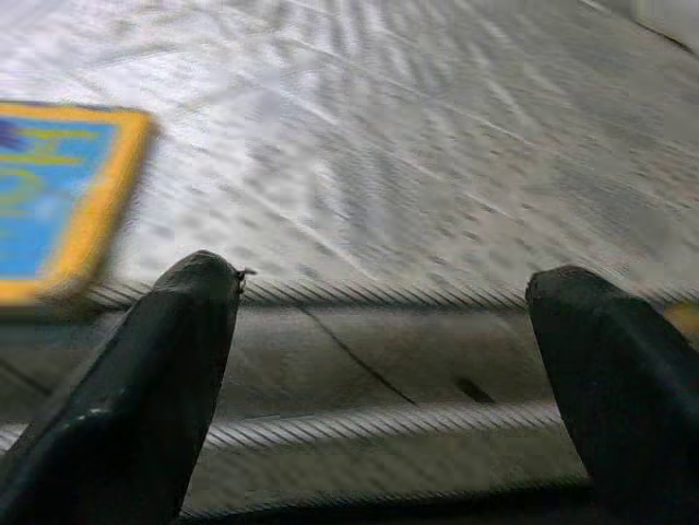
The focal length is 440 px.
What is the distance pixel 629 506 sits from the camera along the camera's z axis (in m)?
0.068

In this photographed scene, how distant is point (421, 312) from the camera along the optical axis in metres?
0.210

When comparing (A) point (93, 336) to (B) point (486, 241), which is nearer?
(A) point (93, 336)

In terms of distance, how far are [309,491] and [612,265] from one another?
8.95 inches

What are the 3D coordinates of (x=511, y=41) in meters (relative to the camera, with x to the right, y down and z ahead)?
(0.185, -0.252, 0.512)

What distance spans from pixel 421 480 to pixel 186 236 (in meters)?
0.214

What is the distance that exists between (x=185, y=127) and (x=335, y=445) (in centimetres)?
21.6

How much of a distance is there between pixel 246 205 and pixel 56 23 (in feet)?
0.983

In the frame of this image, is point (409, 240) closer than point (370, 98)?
Yes

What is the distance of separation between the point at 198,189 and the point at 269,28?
0.882ft

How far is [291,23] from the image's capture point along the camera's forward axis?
0.458 meters

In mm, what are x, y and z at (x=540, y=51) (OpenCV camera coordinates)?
(211, -232, 496)

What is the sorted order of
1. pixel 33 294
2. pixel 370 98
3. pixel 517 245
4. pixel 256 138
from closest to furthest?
1. pixel 33 294
2. pixel 517 245
3. pixel 256 138
4. pixel 370 98

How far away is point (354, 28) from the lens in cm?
46.7

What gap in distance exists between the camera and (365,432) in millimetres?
227

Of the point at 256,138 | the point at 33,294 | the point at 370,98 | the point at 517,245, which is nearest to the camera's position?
the point at 33,294

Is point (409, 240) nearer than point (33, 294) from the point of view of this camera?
No

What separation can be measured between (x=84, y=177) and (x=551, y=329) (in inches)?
9.16

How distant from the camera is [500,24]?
0.554 m

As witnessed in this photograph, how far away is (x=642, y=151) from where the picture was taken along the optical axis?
349 millimetres

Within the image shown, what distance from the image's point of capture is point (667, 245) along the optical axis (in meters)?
0.264

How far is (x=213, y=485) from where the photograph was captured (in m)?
0.260

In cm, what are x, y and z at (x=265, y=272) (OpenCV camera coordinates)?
(-4.0, 0.6, 20.9)
